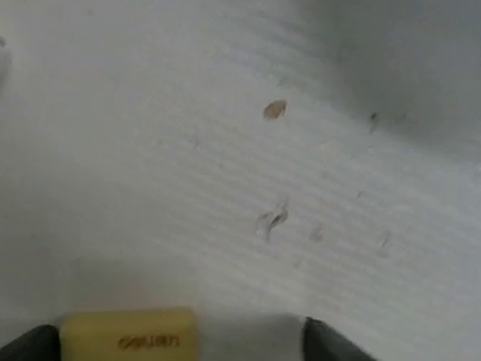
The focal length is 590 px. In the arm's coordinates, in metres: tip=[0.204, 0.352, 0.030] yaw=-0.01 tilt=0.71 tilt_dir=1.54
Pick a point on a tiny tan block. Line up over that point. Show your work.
Tiny tan block: pixel (125, 357)
Where the gripper would land: (180, 337)
Gap right in the picture: about -0.013 m
Gap up in the picture: about -0.003 m
Picture right, in the arm's axes = (cos(yaw), sin(yaw)) = (cos(-0.01), sin(-0.01)) = (1.000, -0.010)
Picture up, in the arm's axes = (-sin(yaw), cos(yaw)) = (0.010, 1.000)
Move = gap right * picture right + gap up * picture up = -0.013 * (1.000, -0.010) + (-0.003) * (0.010, 1.000) = (-0.013, -0.003) m
Target = tip + move = (0.204, 0.352) + (-0.013, -0.003) = (0.191, 0.349) m
Distance to move = sqrt((-0.013)^2 + (-0.003)^2) = 0.013 m
Lined up to begin with (within 0.02 m)? 0.013 < 0.02, so yes
